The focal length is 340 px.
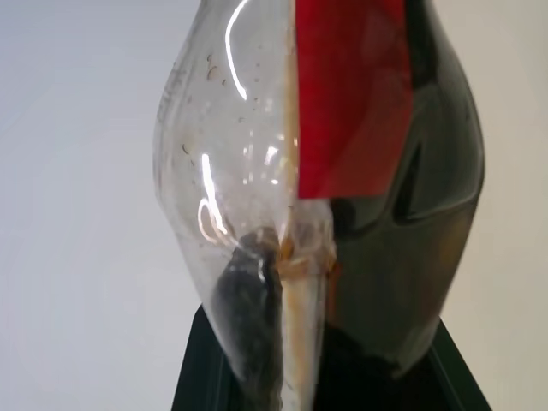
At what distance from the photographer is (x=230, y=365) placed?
0.063 metres

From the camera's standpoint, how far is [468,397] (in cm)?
6.2

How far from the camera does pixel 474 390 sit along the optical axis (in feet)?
0.208

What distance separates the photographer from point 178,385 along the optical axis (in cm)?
6.0

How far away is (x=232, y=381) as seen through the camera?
0.060 meters

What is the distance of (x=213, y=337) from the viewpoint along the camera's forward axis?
6.5cm

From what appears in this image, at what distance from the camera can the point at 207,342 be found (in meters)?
0.065

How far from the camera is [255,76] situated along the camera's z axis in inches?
6.15

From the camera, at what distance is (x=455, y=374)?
65 millimetres
